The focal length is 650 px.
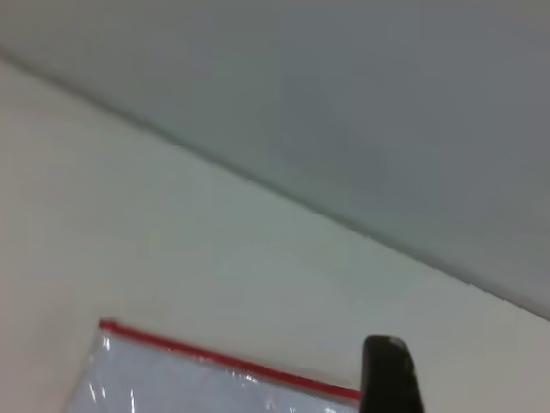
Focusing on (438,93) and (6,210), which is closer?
(438,93)

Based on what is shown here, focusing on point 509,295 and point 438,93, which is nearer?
point 438,93

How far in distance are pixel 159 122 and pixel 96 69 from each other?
95mm

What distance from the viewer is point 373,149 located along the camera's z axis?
0.606 m

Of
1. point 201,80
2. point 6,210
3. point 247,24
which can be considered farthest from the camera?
point 6,210

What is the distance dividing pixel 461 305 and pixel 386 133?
25.7 centimetres

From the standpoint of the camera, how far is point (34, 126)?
2.826 feet

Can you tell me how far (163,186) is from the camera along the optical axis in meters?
0.815

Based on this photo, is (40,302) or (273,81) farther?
(40,302)

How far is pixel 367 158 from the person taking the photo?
627mm

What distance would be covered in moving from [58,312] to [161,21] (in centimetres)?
34.8

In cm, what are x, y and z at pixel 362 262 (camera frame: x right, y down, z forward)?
(10.1, 6.5, 75.7)

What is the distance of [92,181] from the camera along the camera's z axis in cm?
82.1

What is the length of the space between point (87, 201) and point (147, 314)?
0.560 feet

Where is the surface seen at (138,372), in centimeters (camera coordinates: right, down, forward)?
(-14.6, 17.9, 70.3)

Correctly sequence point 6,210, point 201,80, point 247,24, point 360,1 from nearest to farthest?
point 360,1
point 247,24
point 201,80
point 6,210

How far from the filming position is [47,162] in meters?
0.835

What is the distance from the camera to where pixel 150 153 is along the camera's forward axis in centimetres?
84.0

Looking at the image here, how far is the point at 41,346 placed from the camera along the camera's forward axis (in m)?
0.721

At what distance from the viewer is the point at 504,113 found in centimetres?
47.9

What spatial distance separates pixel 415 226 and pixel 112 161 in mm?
392

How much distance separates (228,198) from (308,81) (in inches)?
10.68

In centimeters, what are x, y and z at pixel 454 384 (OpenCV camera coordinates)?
(18.7, 18.6, 68.4)
